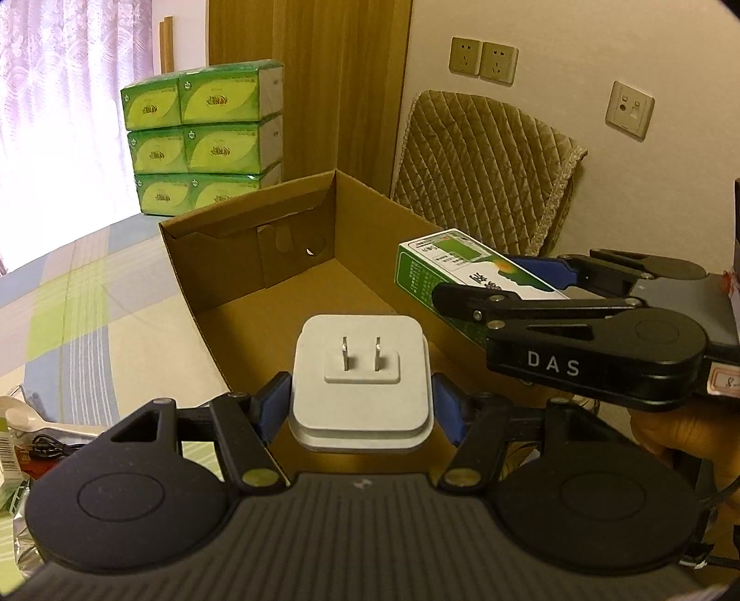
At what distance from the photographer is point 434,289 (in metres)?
0.189

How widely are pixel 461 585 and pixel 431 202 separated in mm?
801

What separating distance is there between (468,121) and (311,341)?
0.670m

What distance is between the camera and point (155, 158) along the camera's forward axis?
45.4 cm

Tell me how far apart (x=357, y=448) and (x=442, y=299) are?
0.094m

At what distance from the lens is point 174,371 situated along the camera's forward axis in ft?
1.022

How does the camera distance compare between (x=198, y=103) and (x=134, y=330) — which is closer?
(x=134, y=330)

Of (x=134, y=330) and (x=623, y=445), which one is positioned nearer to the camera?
(x=623, y=445)

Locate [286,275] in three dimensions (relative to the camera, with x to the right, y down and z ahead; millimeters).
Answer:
(-101, -32, 421)

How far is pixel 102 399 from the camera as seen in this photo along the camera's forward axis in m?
0.272

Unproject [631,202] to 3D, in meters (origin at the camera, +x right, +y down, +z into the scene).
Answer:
(0.488, -0.182, 0.488)

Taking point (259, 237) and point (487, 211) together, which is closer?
point (259, 237)

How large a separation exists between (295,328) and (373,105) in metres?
0.644

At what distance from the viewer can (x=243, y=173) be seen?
0.462m

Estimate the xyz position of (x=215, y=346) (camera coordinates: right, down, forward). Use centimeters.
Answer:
(-16.0, 4.7, 33.9)

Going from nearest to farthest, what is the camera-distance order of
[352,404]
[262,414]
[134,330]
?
[262,414]
[352,404]
[134,330]

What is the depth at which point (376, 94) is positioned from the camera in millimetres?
740

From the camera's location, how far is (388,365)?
0.452ft

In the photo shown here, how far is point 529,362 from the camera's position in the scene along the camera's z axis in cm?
11.3

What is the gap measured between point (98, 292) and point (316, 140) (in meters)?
0.549

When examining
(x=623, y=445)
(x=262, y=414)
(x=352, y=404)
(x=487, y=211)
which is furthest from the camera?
(x=487, y=211)

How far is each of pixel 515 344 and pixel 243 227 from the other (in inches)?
12.04

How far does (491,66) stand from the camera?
0.580 meters
